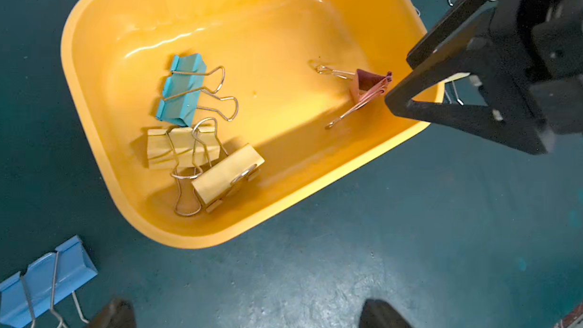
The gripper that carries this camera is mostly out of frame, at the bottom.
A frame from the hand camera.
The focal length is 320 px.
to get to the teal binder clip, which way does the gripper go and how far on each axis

50 millimetres to the left, 8 millimetres up and 173 millimetres forward

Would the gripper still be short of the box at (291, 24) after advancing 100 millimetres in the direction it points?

Yes

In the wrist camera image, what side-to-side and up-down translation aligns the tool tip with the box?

39 millimetres to the right and 43 millimetres up

